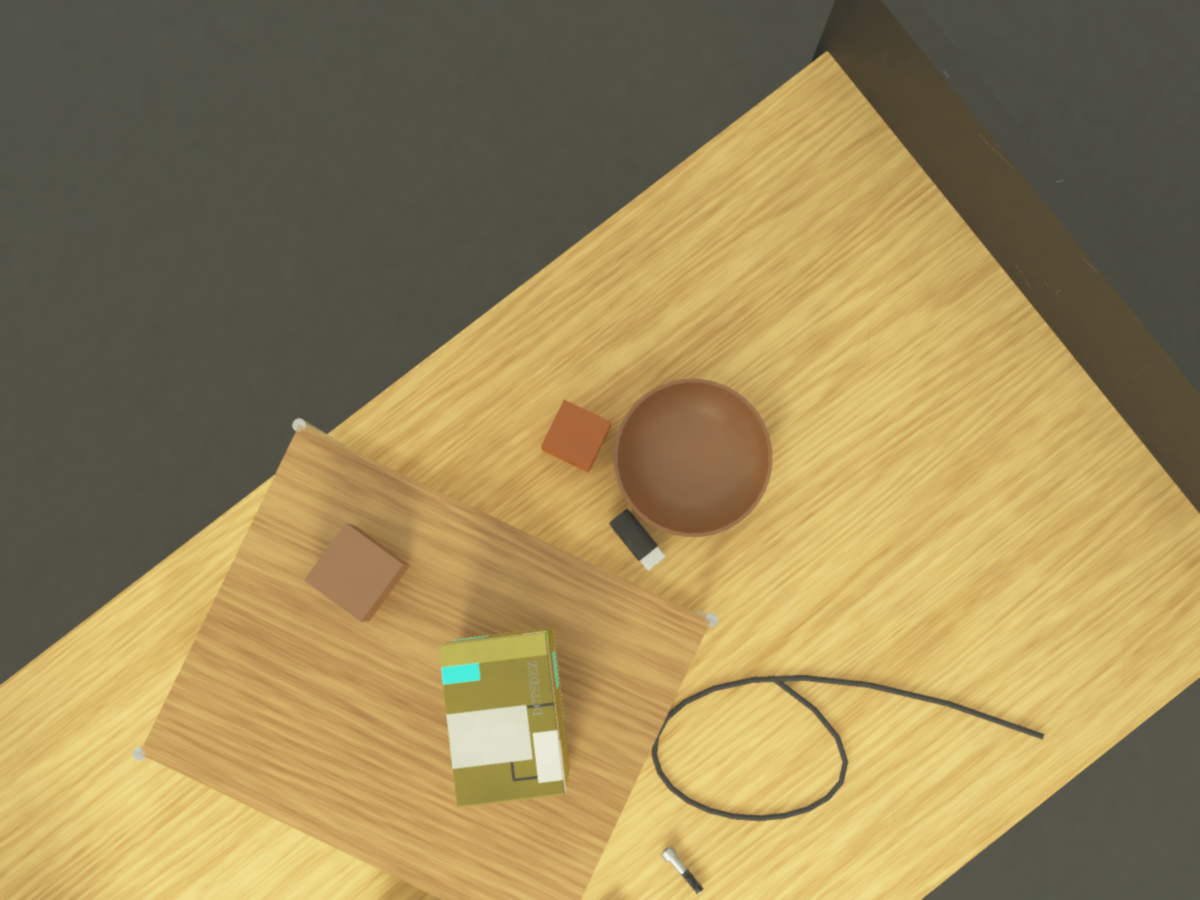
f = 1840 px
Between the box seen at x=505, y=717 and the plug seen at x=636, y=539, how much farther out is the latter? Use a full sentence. The extra depth of the plug seen at x=636, y=539 over the box seen at x=505, y=717 is 0.35 meters.
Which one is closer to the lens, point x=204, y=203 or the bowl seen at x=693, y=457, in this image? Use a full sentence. Comparing how far point x=204, y=203 and the bowl seen at x=693, y=457 are from the camera, the nearer is the bowl seen at x=693, y=457.
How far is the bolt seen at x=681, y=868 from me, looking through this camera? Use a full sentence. From where the picture was taken, the bolt seen at x=681, y=868 is about 1.41 meters away.
